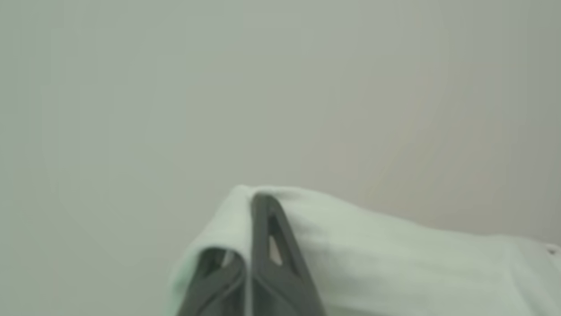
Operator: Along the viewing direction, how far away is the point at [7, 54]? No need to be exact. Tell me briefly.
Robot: Approximately 279 mm.
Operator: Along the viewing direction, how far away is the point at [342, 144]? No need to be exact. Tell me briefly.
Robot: Approximately 330 mm.
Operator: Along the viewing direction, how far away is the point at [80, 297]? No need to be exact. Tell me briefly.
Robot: Approximately 329 mm.
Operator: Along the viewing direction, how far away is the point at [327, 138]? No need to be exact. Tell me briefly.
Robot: Approximately 328 mm.
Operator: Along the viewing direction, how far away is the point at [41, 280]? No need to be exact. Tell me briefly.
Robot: Approximately 323 mm.
